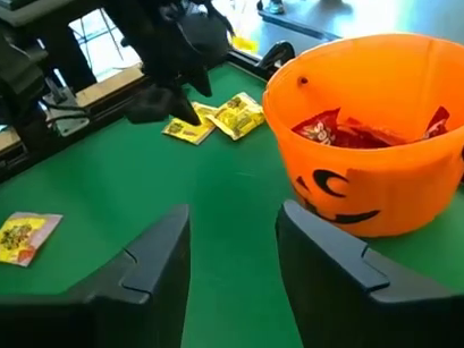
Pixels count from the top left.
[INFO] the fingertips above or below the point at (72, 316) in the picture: Above.
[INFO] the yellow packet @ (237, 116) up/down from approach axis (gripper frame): 0.082 m down.
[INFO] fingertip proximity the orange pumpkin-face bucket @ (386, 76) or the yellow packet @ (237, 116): The orange pumpkin-face bucket.
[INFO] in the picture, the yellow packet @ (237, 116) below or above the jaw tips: Above.
